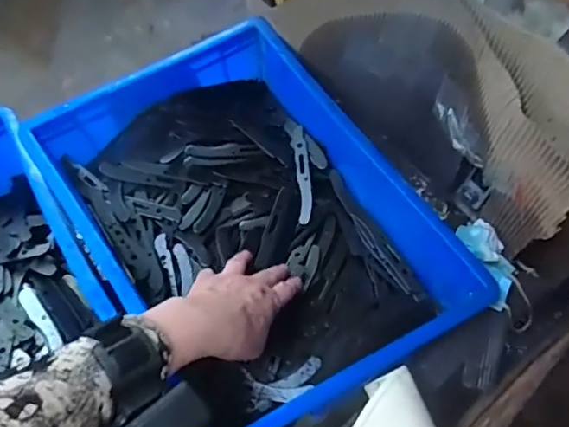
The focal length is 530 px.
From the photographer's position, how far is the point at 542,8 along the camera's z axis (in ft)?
1.304

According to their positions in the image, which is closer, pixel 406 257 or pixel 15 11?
pixel 406 257

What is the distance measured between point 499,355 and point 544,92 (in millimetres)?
277

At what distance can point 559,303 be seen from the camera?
52.9 cm

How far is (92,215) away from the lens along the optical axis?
0.567 metres

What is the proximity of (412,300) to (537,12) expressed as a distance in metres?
0.296

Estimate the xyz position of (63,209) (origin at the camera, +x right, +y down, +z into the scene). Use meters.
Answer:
(-0.217, -0.004, 0.517)

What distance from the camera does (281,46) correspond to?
60.0 centimetres

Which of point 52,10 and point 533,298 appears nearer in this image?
point 533,298

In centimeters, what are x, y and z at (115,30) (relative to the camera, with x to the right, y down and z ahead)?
(-53.9, -58.2, 168.3)

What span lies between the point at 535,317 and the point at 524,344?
31mm

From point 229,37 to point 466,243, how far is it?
350 millimetres

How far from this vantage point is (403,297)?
0.558 m

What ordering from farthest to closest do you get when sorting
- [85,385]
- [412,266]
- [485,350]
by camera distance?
[412,266], [485,350], [85,385]

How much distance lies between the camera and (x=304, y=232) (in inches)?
23.55

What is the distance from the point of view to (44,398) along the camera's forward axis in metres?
0.306

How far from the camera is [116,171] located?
603 millimetres

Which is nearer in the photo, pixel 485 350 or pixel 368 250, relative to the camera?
pixel 485 350

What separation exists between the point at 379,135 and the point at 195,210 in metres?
0.234

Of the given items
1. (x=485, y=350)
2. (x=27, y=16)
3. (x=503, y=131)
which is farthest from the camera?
(x=27, y=16)

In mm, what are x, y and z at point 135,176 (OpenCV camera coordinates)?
(-171, -43, 603)

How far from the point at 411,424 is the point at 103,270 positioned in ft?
0.968

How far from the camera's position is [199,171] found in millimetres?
609
